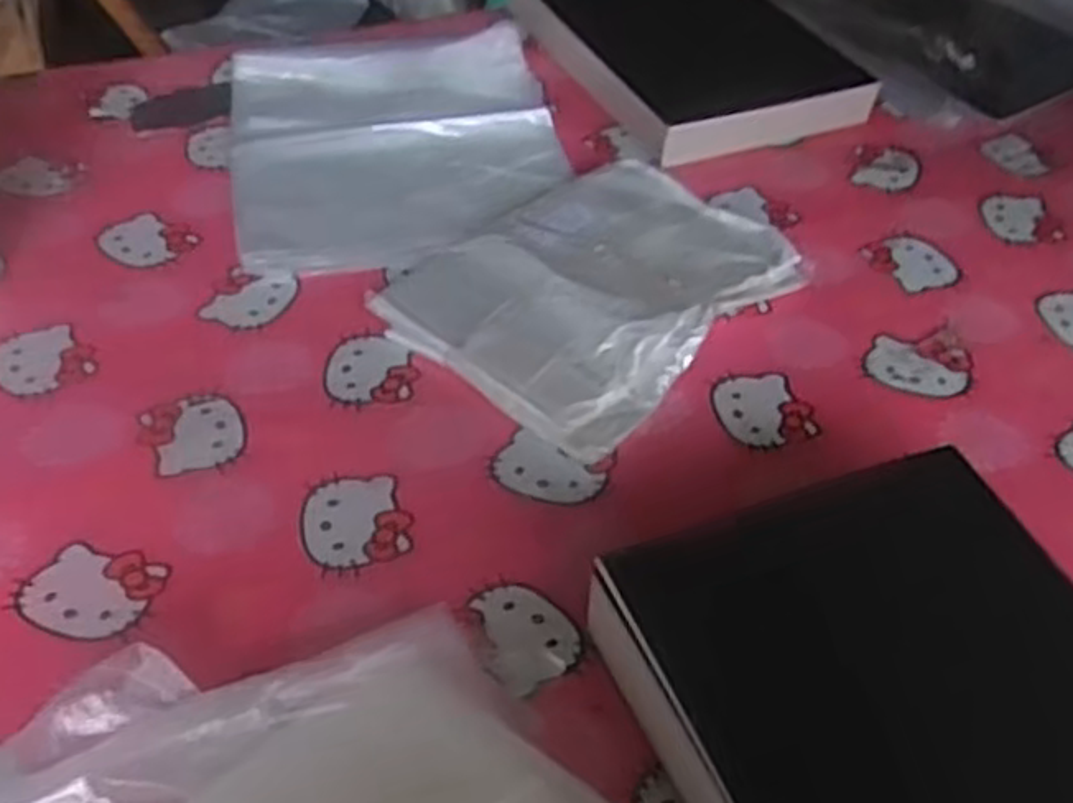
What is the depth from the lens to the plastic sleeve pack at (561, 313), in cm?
91.2
